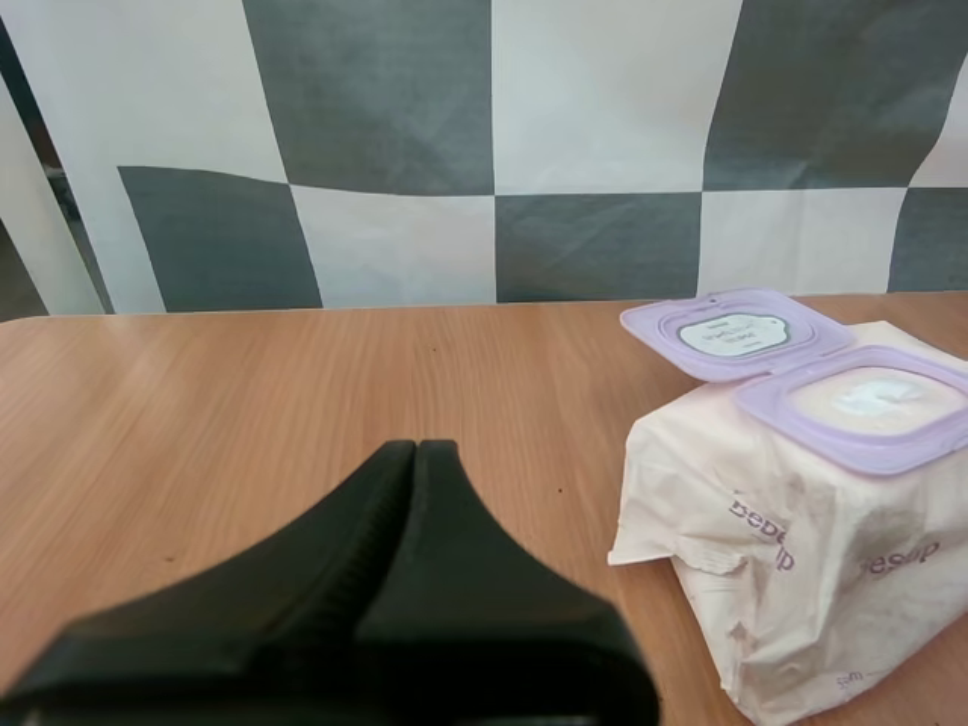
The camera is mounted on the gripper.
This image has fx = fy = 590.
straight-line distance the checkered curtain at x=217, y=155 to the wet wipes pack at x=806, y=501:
16.4 inches
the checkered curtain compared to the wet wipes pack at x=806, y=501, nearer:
the wet wipes pack
